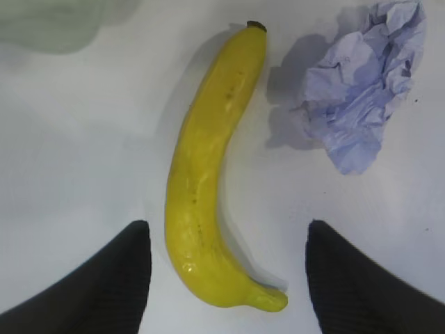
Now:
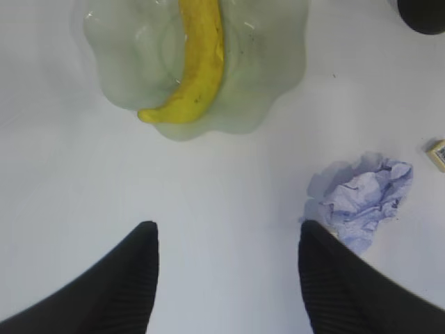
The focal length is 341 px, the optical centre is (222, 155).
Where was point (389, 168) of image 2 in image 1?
[384, 18]
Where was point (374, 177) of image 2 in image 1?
[362, 40]
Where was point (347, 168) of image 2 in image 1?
[319, 43]
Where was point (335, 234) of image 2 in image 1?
[324, 150]
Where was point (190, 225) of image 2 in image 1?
[107, 197]
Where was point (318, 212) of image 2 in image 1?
[293, 126]
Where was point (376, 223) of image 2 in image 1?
[381, 109]
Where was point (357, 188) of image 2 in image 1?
[339, 65]
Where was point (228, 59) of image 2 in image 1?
out of view
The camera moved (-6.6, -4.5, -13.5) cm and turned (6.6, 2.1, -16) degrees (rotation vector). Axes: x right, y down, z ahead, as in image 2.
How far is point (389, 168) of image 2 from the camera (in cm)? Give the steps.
Same point in image 1: (384, 18)
Lens distortion: small
Corrected for the turn = (384, 18) rotated by (-6.6, -2.1, 16) degrees = (389, 108)
Disparity in y = 108 - 168 = -60 px
Pixels from centre = 108 - 155 = -47 px
Depth = (focal length · move down - pixels from centre · move ahead) / disparity = (341 · (-4.5) - (-47) · (-13.5)) / (-60) = (-1534.5 - 634.5) / (-60) = -2169 / (-60) = 36.1 cm
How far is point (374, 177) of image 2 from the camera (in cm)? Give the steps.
Same point in image 1: (362, 40)
Lens distortion: small
Corrected for the turn = (362, 40) rotated by (-6.6, -2.1, 16) degrees = (364, 122)
Disparity in y = 122 - 177 = -55 px
Pixels from centre = 122 - 155 = -33 px
Depth = (focal length · move down - pixels from centre · move ahead) / disparity = (341 · (-4.5) - (-33) · (-13.5)) / (-55) = (-1534.5 - 445.5) / (-55) = -1980 / (-55) = 36.0 cm
